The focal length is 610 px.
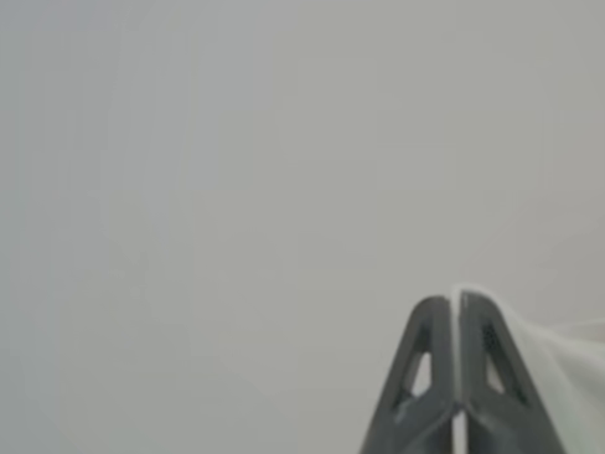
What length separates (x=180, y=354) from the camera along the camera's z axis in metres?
0.400

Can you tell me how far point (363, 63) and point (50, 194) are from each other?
20.6cm

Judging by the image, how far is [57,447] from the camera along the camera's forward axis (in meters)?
0.413

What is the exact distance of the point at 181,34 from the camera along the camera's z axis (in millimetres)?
403

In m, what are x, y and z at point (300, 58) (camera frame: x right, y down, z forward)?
(0.000, -0.107, 0.394)

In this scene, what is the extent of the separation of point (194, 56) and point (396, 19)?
128mm

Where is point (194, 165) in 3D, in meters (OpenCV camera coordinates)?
(-0.064, -0.038, 0.400)

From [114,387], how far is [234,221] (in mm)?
124

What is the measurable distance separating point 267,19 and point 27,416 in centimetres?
28.6

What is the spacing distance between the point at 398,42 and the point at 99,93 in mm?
186

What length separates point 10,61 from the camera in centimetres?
41.4

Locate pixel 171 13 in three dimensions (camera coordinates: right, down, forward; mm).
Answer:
(-79, -134, 404)

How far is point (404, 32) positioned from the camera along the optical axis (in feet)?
1.244

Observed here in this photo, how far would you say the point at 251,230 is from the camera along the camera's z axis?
397 millimetres

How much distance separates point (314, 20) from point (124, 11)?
0.116 meters

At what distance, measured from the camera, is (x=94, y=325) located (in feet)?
1.329

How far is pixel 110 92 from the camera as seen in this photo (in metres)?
0.408

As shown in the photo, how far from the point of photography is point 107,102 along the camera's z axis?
40.8 cm
